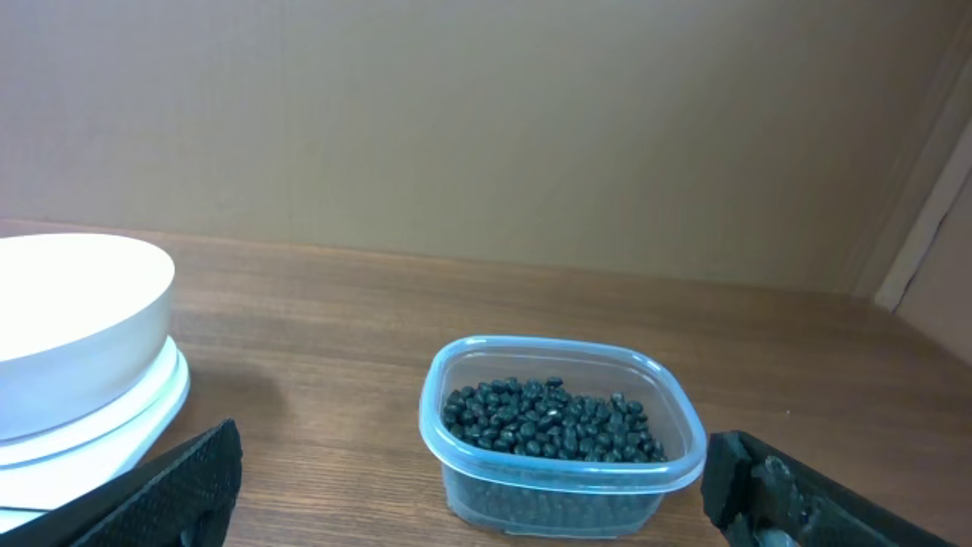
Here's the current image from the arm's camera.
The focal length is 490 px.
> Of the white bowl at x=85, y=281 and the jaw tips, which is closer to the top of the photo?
The white bowl at x=85, y=281
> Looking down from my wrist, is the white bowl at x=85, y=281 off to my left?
Yes
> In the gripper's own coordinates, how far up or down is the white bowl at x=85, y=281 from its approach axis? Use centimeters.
down: 8.3
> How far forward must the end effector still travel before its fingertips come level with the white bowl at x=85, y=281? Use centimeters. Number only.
24.7
